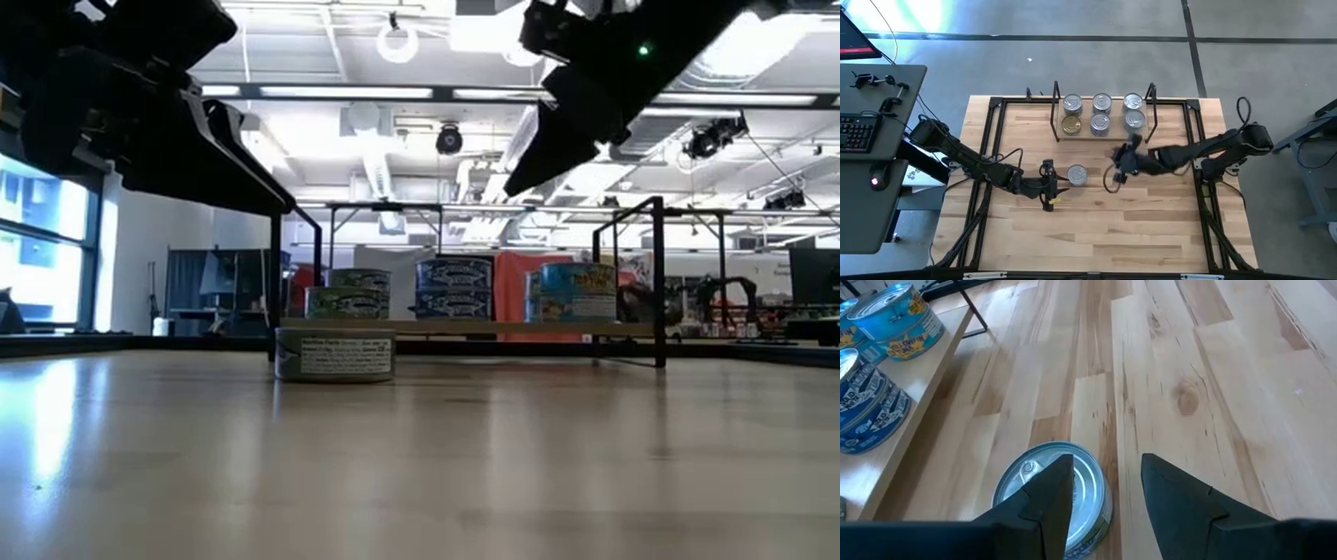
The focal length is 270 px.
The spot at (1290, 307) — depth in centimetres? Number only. 27.5
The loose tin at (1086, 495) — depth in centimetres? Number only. 18.4
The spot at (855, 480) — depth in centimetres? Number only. 24.2
